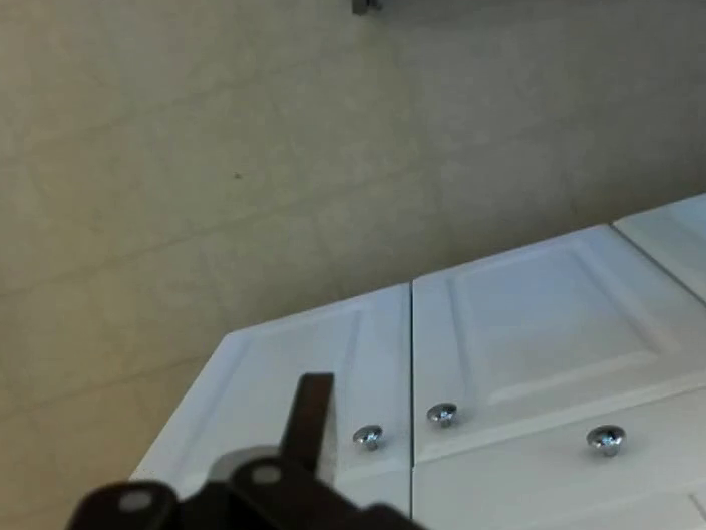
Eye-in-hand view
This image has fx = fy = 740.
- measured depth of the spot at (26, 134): 4 feet
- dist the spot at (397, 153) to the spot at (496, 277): 1 foot
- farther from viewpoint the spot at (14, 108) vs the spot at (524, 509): the spot at (14, 108)
